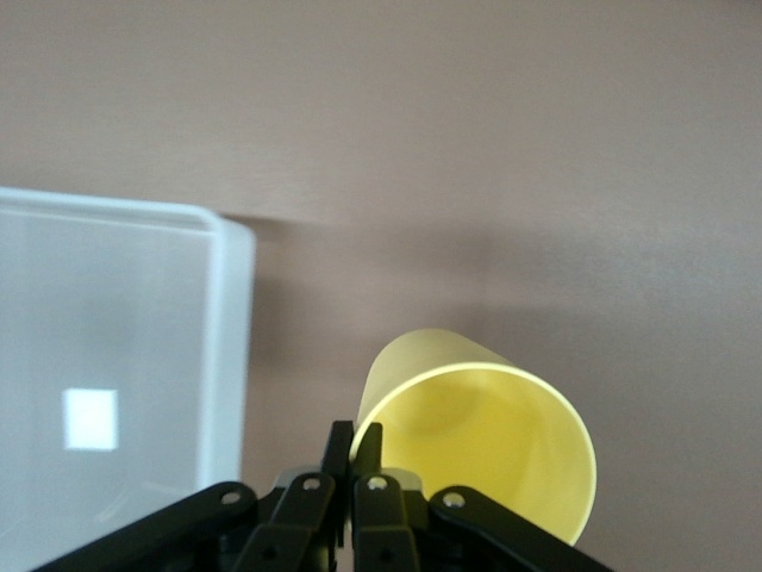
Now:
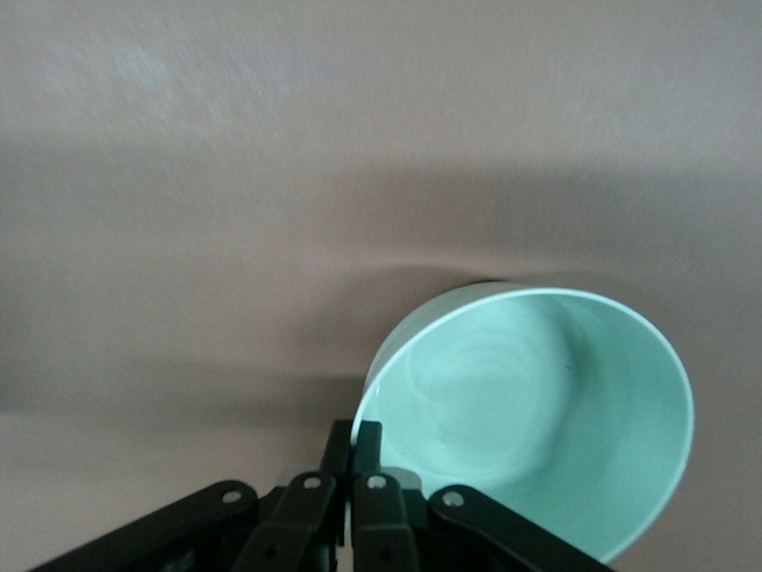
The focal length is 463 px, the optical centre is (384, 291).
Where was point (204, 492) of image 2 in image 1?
on the gripper
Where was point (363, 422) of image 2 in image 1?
on the gripper
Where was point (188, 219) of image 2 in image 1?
hidden
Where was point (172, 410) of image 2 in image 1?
out of view
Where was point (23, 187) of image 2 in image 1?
hidden
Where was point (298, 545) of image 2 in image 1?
on the gripper
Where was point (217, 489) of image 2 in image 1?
on the gripper
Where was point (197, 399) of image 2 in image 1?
out of view
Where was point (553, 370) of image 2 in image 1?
out of view
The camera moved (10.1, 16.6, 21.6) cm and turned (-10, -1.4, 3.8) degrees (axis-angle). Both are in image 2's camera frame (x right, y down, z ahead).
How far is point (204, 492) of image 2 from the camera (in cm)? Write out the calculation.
Match in image 1: it moves with the camera, so can't triangulate
Estimated depth ≈ 11.3 cm
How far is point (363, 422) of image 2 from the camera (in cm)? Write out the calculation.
Match in image 1: it moves with the camera, so can't triangulate
Estimated depth ≈ 15.8 cm
